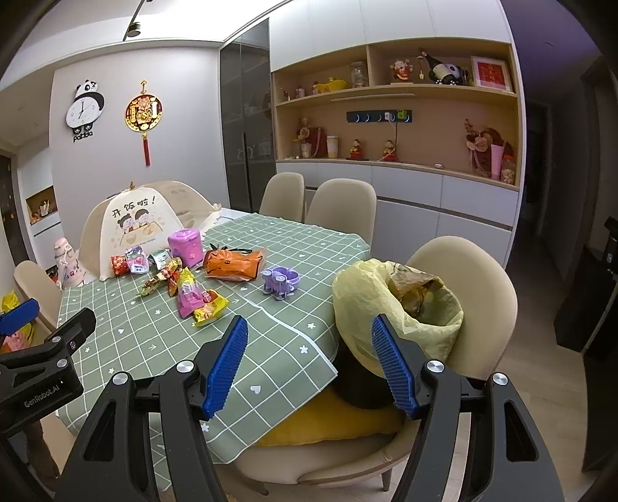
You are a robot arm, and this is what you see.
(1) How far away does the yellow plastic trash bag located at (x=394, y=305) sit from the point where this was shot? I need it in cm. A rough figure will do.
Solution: About 33 centimetres
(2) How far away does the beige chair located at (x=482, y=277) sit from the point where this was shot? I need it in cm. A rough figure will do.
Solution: About 35 centimetres
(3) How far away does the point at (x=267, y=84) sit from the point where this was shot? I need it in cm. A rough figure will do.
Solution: About 152 centimetres
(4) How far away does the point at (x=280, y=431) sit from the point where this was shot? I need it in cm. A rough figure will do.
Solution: About 42 centimetres
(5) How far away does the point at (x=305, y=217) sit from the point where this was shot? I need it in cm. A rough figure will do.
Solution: About 148 centimetres
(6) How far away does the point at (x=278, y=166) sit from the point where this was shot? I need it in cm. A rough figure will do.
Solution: About 179 centimetres
